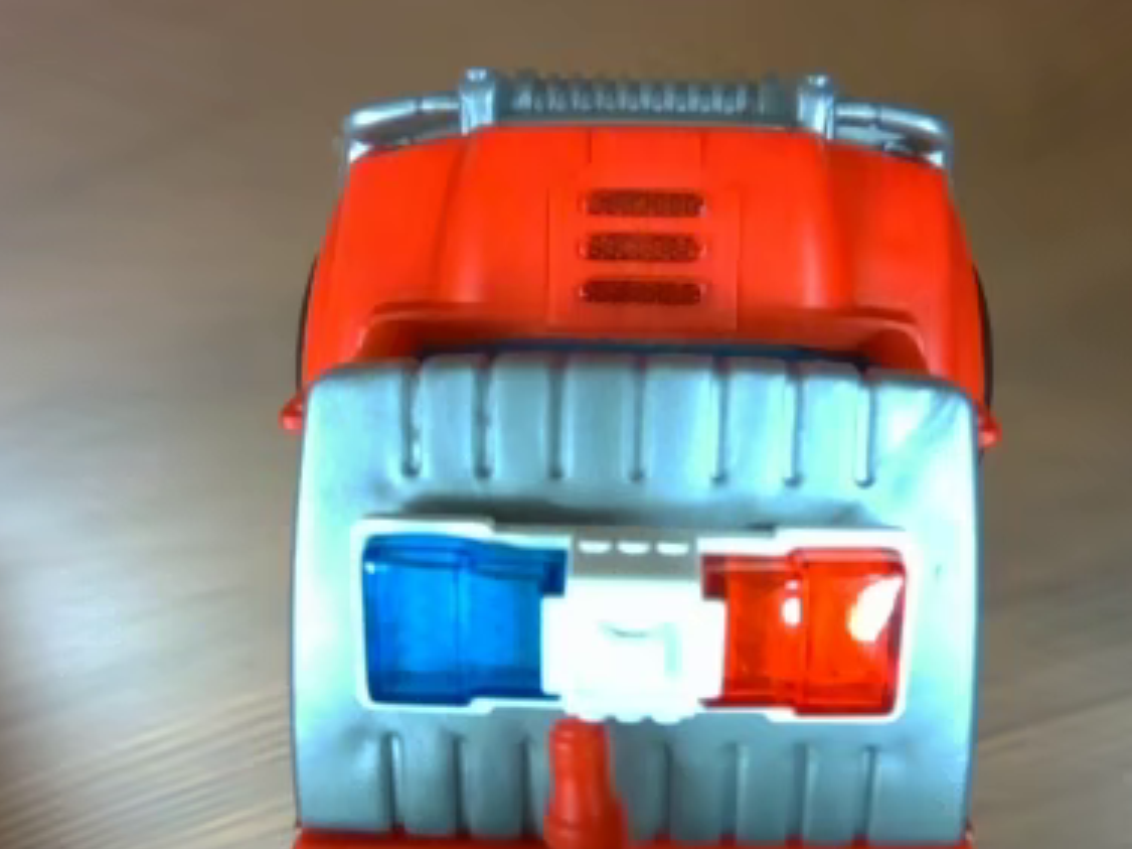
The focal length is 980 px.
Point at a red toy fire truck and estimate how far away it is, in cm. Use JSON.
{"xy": [635, 406], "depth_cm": 6.2}
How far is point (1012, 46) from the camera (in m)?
0.194
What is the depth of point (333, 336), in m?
0.069
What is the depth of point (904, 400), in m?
0.063
